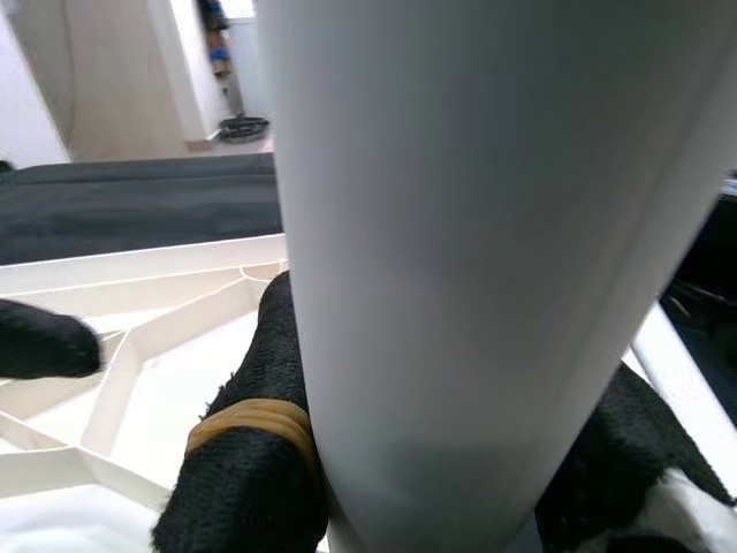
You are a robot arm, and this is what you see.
Query: Can you tell how far pixel (x=134, y=288) is from the camera?
A. 39.5 cm
B. 84.1 cm
Result: A
Query: What's the camera depth reading for pixel (x=210, y=476)?
A. 2.9 cm
B. 6.0 cm
C. 12.5 cm
D. 26.1 cm
Result: B
Query: Quick one: depth of pixel (x=306, y=474)?
A. 1.6 cm
B. 3.1 cm
C. 6.1 cm
D. 12.0 cm
Result: C
Query: Please tell me the depth of pixel (x=673, y=62) as seen from the camera.
A. 8.6 cm
B. 12.8 cm
C. 3.9 cm
D. 5.8 cm
Result: C
